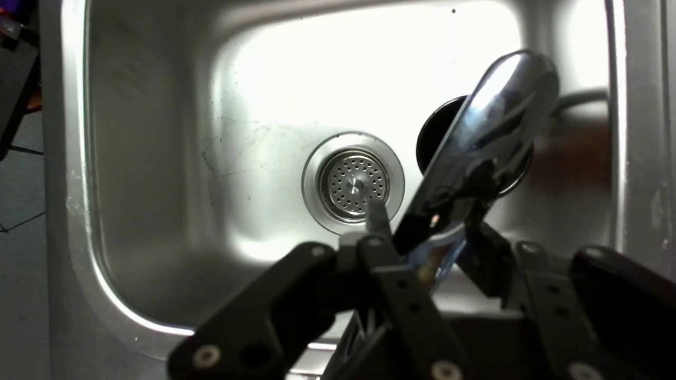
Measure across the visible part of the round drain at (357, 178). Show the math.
True span ≈ 12.2 cm
Edge pixels: (304, 199), (400, 163)
Span in the image = √((400 − 304)² + (199 − 163)²) = 103 px
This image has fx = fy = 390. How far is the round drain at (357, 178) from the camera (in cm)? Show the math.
Depth = focal length × true span ÷ span in the image = 390 × 12.2 ÷ 103 = 46.2 cm
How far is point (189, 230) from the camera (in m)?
0.458
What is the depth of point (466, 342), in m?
0.089
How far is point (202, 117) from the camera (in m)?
0.481
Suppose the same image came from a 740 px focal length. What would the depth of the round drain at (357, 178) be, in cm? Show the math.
Depth = focal length × true span ÷ span in the image = 740 × 12.2 ÷ 103 = 87.7 cm
